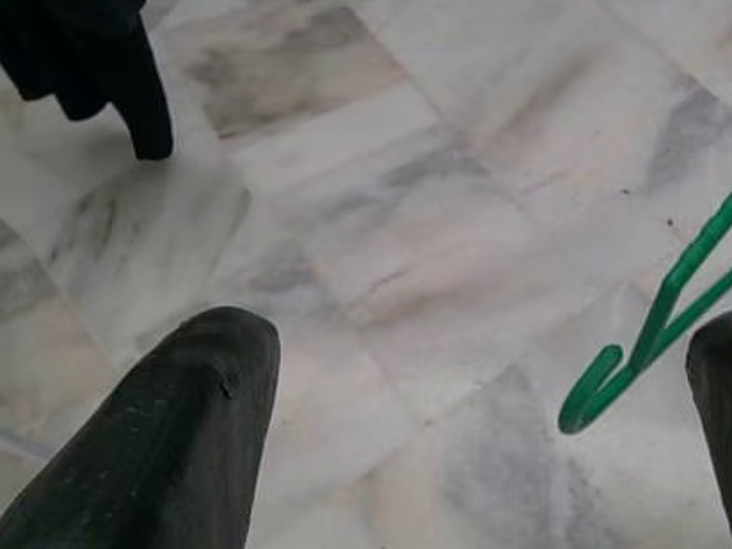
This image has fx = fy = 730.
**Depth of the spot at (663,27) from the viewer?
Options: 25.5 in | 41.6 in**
41.6 in

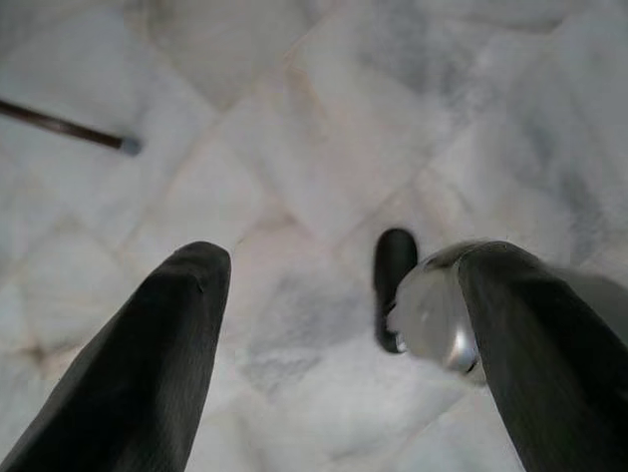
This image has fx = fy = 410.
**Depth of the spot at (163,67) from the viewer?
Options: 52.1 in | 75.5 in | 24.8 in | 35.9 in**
24.8 in

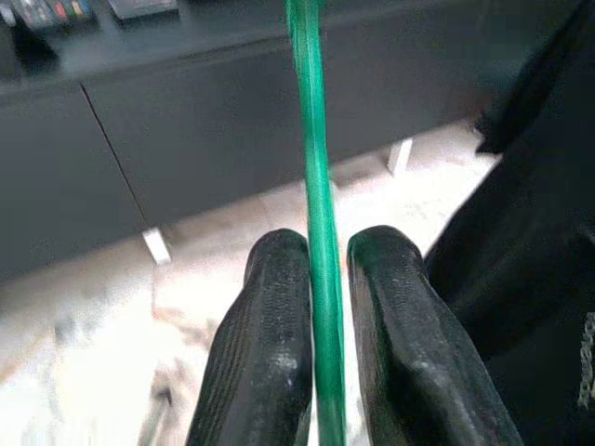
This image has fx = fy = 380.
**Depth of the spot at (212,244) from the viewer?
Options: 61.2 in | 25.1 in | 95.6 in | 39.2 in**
39.2 in

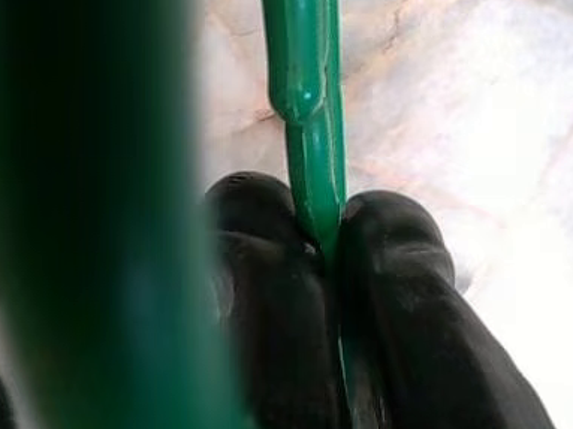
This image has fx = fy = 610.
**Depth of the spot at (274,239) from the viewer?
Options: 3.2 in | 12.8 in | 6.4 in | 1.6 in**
3.2 in

